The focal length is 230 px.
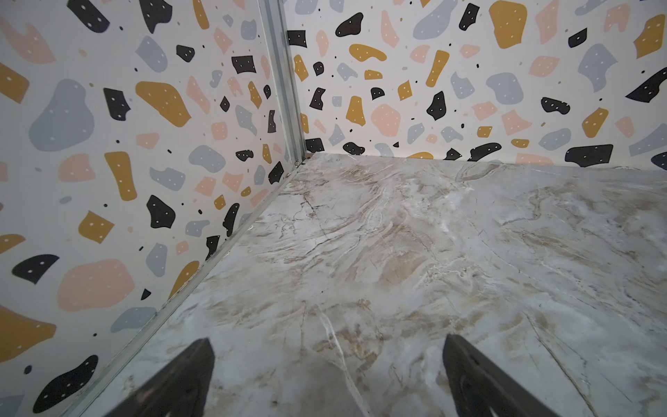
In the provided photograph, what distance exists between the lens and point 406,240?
0.940 feet

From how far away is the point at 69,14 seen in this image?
0.675 ft

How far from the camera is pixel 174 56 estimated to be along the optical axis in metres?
0.289

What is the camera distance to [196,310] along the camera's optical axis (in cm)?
24.5

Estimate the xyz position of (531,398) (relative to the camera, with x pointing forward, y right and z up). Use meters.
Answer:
(0.063, 0.056, -0.045)

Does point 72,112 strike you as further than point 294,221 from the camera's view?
No

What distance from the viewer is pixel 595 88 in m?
0.340

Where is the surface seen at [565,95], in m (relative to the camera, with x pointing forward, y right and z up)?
(0.355, 0.360, 0.180)

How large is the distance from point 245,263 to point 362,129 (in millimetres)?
353

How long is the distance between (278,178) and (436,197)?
330mm

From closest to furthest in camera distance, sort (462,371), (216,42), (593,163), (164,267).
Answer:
1. (462,371)
2. (164,267)
3. (216,42)
4. (593,163)

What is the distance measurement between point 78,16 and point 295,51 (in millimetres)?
316

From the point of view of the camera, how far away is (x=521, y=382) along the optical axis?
0.546 ft

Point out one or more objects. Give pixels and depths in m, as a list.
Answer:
- speckled walls (108,144): 0.240 m

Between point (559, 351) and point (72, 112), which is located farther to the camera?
point (72, 112)

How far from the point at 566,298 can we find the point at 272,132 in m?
0.491

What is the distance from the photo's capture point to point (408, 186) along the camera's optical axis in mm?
377

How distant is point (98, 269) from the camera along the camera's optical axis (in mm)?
243
